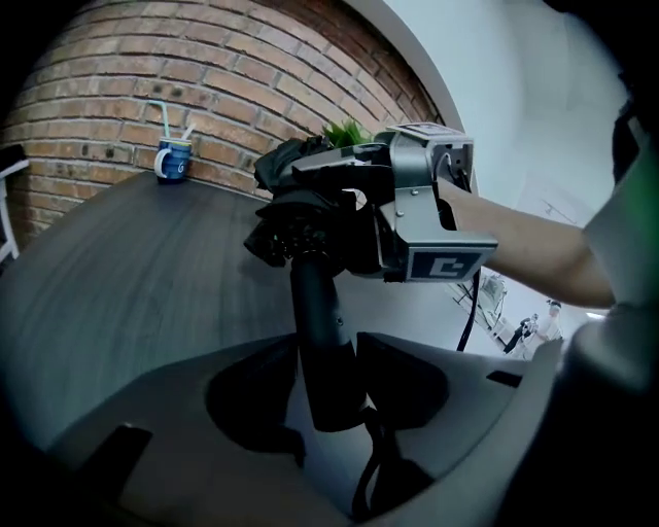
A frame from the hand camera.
Report the depth value at the surface at <431, 229>. (Unit: cm)
=> 9.7 cm
Roughly how far is the surface at <299, 120> from the surface at <401, 176> in the actual scene? (Unit: cm)
=> 42.5 cm
How far is the surface at <291, 134> from where the picture was taken? (Unit: cm)
=> 36.0 cm
Depth ordering question: the surface at <299, 120> in front of the surface at <401, 176> relative to the camera? (yes/no)
=> no
Please estimate how far the surface at <448, 307> lies from the surface at <291, 134>. (Unit: cm)
=> 81.6 cm
The surface at <448, 307> is how far from the camera? (Unit: cm)
=> 52.4 cm
